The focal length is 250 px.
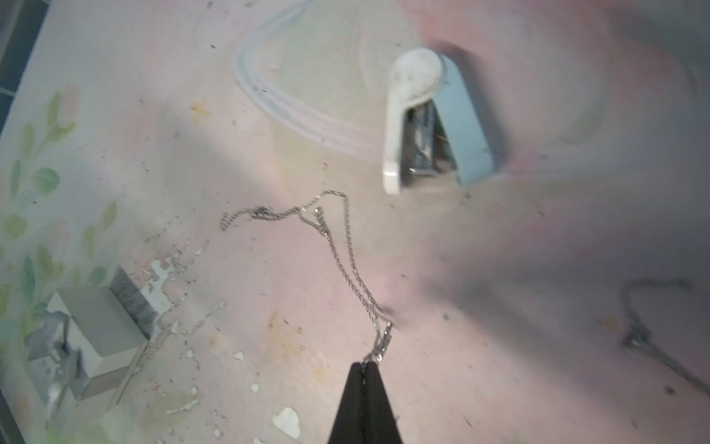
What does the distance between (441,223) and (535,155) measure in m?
0.057

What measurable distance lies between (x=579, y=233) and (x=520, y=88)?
7.6 centimetres

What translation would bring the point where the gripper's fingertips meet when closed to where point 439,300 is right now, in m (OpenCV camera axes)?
(0.045, -0.013, 0.045)

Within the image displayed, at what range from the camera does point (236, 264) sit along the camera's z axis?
0.184 m

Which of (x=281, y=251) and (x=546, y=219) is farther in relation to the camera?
(x=281, y=251)

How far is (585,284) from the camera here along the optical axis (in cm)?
12.1

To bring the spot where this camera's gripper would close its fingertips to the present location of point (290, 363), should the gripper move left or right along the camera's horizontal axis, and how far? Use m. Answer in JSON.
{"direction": "left", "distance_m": 0.046}

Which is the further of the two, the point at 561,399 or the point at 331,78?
the point at 331,78

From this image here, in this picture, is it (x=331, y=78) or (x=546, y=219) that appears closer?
(x=546, y=219)

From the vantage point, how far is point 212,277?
7.51 inches

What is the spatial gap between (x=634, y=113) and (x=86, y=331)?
36.1 centimetres

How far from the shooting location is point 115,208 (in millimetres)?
231

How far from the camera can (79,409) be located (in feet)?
0.606

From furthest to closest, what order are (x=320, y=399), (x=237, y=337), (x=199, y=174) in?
1. (x=199, y=174)
2. (x=237, y=337)
3. (x=320, y=399)

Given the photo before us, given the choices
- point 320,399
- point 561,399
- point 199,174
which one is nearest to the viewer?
point 561,399

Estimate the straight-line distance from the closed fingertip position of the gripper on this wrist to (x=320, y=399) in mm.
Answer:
84

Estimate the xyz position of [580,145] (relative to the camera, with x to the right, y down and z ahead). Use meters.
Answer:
(0.111, -0.039, 0.124)

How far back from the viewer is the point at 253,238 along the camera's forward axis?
18.1cm

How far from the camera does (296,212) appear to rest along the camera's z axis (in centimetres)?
17.1

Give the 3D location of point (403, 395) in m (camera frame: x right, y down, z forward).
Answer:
(0.026, 0.088, 0.143)

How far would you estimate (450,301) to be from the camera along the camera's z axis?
139 millimetres

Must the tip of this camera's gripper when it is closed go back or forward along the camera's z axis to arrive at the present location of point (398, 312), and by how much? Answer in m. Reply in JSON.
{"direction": "forward", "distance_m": 0.052}

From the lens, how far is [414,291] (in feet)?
0.475

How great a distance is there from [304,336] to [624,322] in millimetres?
168

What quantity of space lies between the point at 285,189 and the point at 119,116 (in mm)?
201

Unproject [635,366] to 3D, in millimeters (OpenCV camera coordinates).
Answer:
(126, 58, 113)

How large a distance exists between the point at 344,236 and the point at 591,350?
136 millimetres
